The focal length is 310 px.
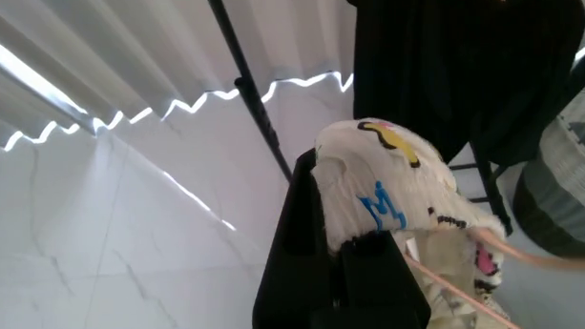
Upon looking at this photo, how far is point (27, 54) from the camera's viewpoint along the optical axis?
1.227 meters

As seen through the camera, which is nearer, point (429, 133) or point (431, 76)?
point (431, 76)

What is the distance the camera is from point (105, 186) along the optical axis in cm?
148.2

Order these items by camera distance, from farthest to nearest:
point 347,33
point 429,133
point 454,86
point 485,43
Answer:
point 347,33 > point 429,133 > point 454,86 > point 485,43

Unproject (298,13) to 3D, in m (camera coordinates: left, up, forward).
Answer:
(-0.023, 0.575, 1.181)

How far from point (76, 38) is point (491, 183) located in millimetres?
1668

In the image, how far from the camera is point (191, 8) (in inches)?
44.07

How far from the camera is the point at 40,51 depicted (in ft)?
4.002

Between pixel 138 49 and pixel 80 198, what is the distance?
77.8 centimetres

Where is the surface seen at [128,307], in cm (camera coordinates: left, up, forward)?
(64.4, -56.3, 120.5)

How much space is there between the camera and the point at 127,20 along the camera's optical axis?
1.138 m

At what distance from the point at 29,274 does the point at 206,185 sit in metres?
0.867

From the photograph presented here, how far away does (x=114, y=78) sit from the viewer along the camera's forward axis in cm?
138.5

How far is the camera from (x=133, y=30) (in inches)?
46.26

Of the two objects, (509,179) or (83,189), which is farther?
(83,189)

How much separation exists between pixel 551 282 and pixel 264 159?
1.125 meters

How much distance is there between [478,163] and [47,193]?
77.86 inches

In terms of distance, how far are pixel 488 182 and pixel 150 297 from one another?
1.378 metres

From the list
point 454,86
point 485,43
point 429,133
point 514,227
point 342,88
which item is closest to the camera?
point 485,43

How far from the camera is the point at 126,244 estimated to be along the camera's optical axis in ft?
4.358

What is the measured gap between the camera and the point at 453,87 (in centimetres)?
55.4

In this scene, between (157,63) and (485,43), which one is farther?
(157,63)

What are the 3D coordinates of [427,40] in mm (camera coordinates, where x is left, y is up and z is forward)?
(-229, 211, 524)
